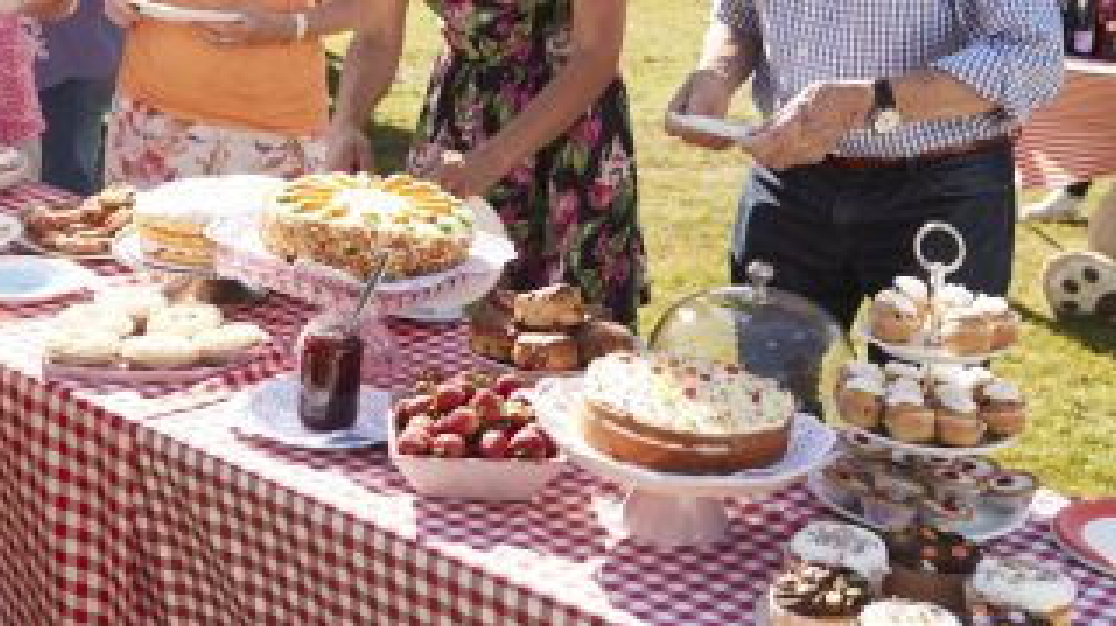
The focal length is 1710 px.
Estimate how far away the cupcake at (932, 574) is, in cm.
177.2
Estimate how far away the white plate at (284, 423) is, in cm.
222.1
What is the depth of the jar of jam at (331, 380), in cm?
217.6
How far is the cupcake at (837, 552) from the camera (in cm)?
178.2
